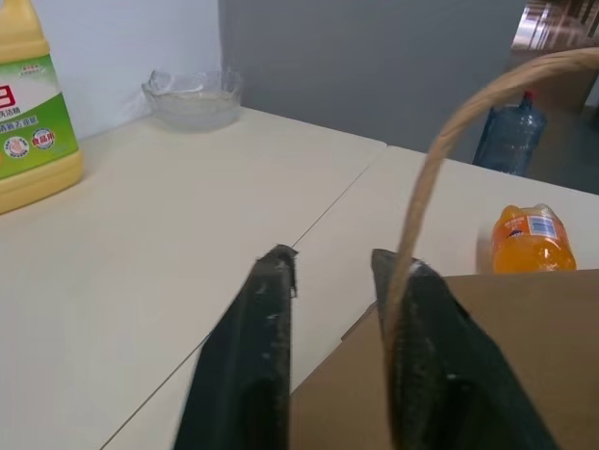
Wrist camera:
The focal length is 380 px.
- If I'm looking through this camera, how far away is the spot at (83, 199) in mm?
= 444
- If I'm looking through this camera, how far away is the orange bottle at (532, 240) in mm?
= 308
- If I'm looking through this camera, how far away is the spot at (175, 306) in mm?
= 314
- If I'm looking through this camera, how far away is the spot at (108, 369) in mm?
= 264
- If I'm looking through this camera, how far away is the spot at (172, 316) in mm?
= 306
